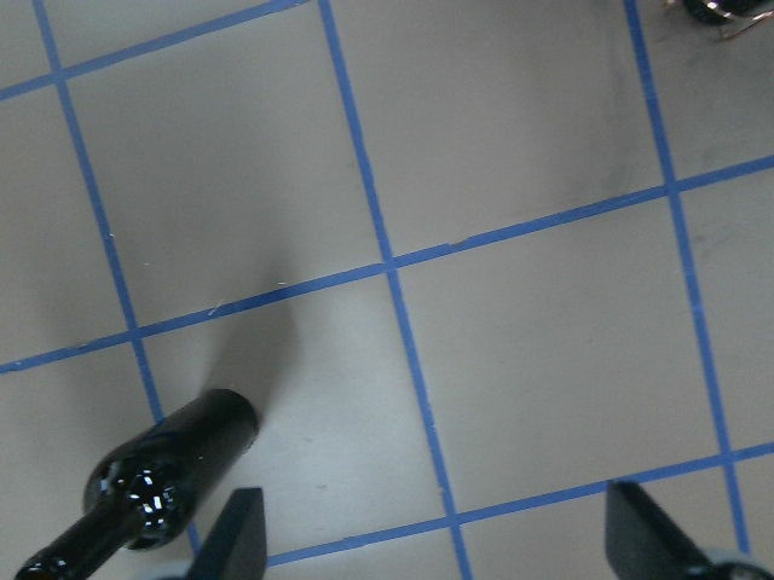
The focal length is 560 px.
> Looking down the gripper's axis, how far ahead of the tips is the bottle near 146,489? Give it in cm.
17.3
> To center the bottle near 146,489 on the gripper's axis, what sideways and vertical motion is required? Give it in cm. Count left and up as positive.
(+16.0, -7.9)
